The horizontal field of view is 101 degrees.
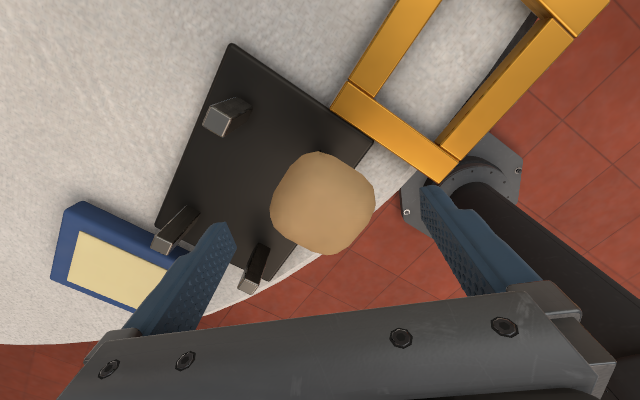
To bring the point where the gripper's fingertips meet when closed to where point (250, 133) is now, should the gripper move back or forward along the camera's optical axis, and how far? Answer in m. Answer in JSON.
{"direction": "forward", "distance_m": 0.075}

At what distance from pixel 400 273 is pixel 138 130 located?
127.5 centimetres

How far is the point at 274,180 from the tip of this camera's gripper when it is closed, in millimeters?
108

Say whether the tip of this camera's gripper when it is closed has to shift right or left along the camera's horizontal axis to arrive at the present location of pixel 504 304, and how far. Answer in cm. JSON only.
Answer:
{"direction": "right", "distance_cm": 4.0}

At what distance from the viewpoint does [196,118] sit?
9.26 inches

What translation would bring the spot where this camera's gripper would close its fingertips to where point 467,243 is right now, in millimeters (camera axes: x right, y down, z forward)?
(53, 4, -58)

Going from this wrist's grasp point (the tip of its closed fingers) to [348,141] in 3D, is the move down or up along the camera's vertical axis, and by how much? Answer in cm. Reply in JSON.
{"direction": "up", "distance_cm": 6.2}

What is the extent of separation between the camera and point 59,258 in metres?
0.284

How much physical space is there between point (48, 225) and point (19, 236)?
4.5cm

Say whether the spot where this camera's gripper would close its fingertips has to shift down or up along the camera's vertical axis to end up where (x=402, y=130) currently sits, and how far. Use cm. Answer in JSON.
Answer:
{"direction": "up", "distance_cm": 6.9}

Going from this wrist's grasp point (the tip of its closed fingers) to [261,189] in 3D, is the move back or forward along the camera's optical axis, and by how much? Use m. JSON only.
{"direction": "forward", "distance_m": 0.099}

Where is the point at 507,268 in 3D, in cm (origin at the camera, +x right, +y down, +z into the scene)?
(5.8, 2.1, 8.2)

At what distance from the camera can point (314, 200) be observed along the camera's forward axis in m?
0.145

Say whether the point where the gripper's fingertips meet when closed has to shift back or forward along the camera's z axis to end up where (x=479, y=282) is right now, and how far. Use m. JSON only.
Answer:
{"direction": "back", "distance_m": 0.070}

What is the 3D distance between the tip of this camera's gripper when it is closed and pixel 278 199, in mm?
28

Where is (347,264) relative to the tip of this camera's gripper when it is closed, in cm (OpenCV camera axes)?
(13.3, 30.3, 113.7)

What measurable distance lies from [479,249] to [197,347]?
9.1 cm

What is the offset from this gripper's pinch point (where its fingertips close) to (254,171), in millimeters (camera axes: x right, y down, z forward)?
(-61, -38, 91)

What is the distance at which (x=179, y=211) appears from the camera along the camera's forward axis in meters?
0.268

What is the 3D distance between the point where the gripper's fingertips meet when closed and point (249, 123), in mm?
121
